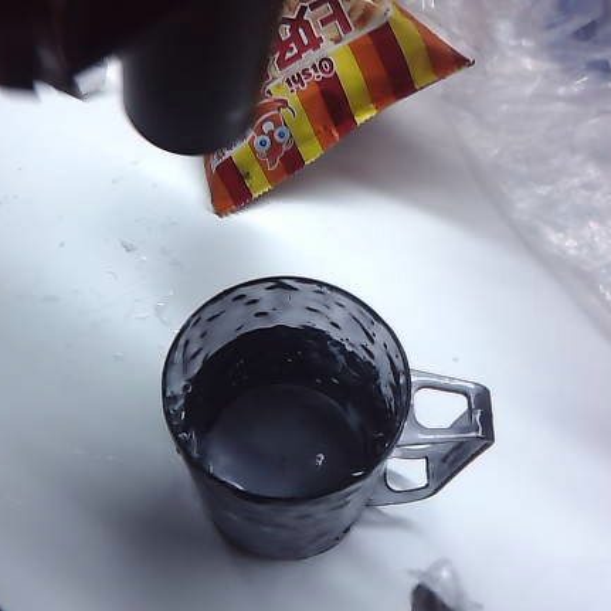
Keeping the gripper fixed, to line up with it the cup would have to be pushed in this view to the left.
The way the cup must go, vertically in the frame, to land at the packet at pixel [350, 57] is up.
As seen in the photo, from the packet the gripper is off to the left.
